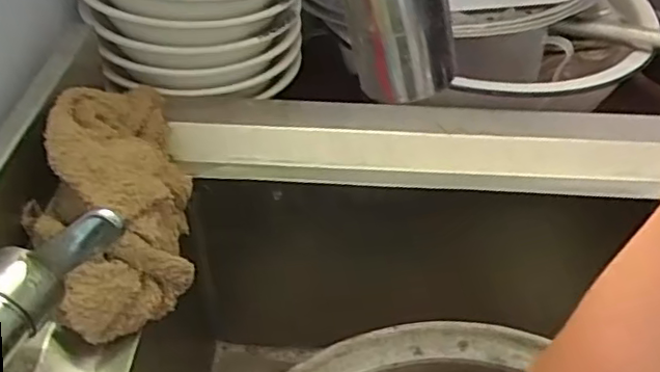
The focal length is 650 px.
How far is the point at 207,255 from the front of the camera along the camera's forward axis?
565mm

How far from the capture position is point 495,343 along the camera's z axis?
17.79 inches

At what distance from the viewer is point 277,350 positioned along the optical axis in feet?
2.12

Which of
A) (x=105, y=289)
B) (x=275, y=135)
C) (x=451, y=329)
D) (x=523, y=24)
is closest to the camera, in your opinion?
(x=105, y=289)

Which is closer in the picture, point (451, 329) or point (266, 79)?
point (451, 329)

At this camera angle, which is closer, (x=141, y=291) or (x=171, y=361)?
(x=141, y=291)

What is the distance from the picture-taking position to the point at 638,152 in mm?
520

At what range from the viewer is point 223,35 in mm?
542

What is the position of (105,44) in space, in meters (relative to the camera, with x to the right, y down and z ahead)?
(-0.191, -0.121, 0.555)

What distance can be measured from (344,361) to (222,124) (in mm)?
211

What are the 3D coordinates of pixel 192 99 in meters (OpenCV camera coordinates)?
(-0.118, -0.074, 0.559)

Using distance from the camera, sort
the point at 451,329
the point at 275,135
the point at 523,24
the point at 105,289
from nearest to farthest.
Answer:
the point at 105,289 < the point at 451,329 < the point at 275,135 < the point at 523,24

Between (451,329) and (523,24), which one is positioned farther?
(523,24)

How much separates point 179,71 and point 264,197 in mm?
136

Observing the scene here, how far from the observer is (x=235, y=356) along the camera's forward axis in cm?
63.9

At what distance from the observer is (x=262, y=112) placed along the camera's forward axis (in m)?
0.54

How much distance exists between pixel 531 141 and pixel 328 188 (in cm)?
17.0

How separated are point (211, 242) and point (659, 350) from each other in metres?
0.38

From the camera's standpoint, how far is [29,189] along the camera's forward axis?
1.456 ft

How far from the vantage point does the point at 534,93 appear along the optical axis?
560mm

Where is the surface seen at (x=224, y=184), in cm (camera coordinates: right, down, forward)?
(-8.2, -0.1, 51.0)

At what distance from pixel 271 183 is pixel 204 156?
0.06 meters

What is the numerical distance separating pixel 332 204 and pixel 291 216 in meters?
0.04
